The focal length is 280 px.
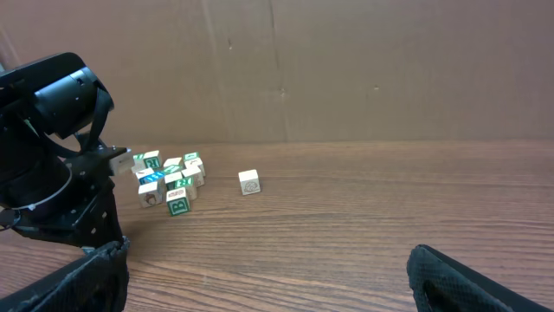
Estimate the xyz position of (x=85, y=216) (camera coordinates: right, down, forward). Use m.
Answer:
(-0.196, 0.063, 0.288)

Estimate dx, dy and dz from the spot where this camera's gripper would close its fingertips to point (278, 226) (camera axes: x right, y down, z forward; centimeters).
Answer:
(0.5, 6.4, 29.4)

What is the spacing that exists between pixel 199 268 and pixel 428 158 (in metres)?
0.43

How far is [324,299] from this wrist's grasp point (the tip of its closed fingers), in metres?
0.22

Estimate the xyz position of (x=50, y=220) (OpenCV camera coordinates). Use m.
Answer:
(-0.223, 0.065, 0.277)

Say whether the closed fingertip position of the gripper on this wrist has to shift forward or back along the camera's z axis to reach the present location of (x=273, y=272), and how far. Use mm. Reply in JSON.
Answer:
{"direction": "forward", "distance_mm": 224}

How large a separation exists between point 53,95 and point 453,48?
1.918 feet

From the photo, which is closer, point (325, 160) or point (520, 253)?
point (520, 253)

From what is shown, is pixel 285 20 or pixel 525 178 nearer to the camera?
pixel 525 178

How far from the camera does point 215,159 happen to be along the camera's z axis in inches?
24.35

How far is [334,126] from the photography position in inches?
24.11

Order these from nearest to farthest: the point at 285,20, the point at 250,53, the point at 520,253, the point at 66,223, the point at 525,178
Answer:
the point at 66,223, the point at 520,253, the point at 525,178, the point at 285,20, the point at 250,53

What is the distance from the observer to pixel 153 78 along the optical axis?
682 mm

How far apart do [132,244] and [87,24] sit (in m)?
0.58

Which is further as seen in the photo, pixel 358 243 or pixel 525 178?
pixel 525 178

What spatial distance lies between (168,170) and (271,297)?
0.33 metres

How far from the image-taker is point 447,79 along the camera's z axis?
515 mm

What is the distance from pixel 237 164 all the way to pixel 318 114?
0.665 ft

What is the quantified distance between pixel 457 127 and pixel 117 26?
2.533ft

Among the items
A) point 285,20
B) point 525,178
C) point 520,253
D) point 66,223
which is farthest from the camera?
point 285,20

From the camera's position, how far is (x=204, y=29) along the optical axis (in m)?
0.59

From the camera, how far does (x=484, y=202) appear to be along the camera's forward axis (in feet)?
1.24

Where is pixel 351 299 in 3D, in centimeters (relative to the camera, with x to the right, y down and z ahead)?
(7.7, 14.3, 27.6)

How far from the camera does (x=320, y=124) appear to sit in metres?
0.62

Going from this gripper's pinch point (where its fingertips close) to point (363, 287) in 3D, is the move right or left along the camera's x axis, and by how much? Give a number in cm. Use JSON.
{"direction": "right", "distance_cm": 9.2}

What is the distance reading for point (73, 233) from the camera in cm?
28.1

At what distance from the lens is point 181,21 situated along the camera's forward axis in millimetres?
598
